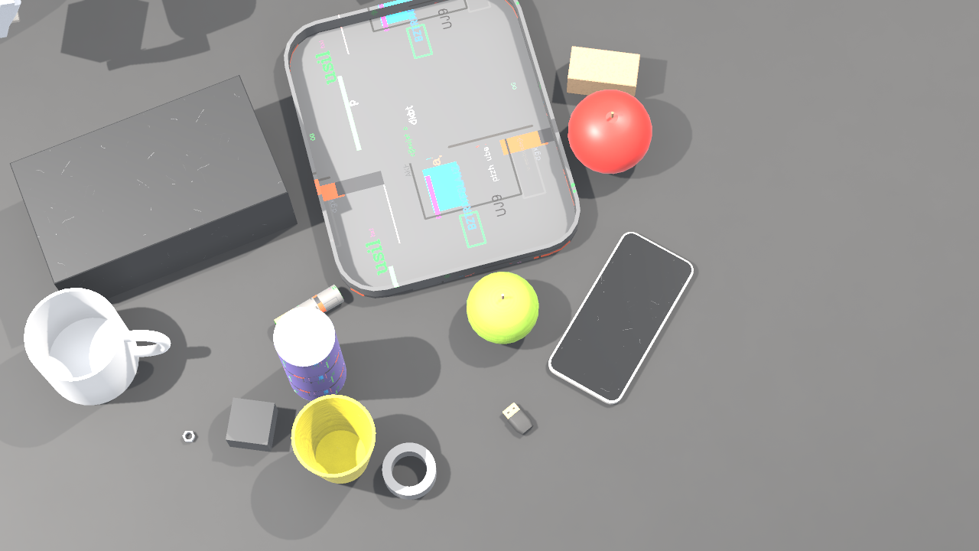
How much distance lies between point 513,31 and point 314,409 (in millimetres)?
434

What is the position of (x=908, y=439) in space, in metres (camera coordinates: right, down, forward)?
(0.380, 0.149, 1.778)

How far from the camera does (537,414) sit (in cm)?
178.8

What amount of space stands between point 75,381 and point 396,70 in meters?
0.43

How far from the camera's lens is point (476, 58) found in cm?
189.1

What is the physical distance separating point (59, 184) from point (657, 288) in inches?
21.78

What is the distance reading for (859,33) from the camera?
1899 millimetres

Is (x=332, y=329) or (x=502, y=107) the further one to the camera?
(x=502, y=107)

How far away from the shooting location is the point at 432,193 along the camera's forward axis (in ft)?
6.07

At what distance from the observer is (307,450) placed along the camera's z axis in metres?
1.75

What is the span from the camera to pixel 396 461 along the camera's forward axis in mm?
1774

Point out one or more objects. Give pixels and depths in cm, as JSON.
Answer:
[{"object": "block", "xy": [252, 425], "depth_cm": 175.7}, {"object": "phone", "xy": [620, 317], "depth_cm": 180.6}]

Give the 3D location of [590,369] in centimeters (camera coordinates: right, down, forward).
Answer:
(9.2, 8.6, 179.2)

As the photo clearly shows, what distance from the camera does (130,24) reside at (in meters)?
1.91

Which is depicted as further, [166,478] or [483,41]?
[483,41]

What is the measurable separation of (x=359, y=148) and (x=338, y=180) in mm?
37

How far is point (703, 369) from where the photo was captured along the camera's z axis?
70.84 inches
